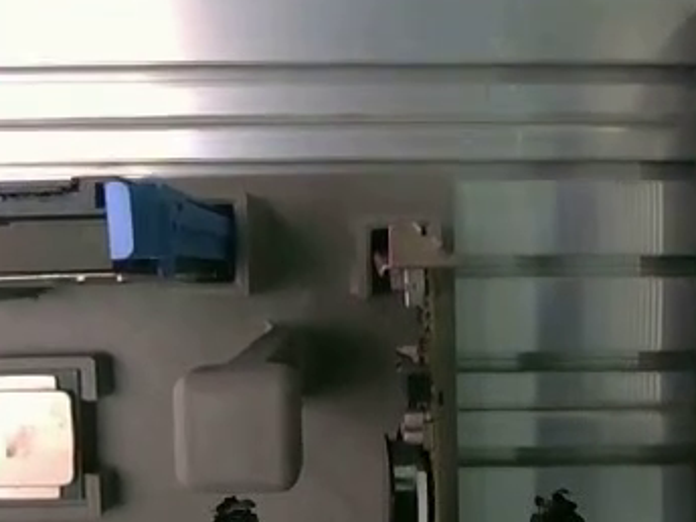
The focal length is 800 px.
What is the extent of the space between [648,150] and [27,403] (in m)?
0.27

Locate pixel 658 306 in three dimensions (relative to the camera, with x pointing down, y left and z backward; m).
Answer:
(0.019, -0.129, -0.328)

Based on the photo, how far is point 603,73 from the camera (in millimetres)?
329

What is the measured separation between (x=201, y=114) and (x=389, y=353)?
0.412ft

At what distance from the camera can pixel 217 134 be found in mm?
333

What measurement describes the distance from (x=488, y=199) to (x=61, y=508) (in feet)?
0.70

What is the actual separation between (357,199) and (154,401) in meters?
0.12

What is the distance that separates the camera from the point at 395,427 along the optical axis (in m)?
0.33

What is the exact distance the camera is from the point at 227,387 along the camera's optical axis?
187 millimetres

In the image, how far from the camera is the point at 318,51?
1.089ft

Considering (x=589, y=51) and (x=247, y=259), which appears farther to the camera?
(x=589, y=51)

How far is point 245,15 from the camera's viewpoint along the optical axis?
13.10 inches

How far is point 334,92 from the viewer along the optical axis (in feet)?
1.09

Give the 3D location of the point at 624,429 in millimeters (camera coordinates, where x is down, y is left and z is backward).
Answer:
(71, -115, -328)

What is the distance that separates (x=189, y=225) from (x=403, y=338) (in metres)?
0.13

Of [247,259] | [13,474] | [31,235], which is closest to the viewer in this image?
[31,235]

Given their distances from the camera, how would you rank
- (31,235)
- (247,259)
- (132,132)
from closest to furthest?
(31,235)
(247,259)
(132,132)

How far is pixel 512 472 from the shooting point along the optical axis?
0.33 m

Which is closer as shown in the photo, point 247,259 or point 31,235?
point 31,235

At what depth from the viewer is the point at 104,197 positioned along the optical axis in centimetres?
17.8

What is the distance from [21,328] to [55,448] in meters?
0.05

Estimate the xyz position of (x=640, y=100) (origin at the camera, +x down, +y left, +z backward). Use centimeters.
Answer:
(-6.6, -12.1, -32.8)

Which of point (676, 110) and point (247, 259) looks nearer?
point (247, 259)
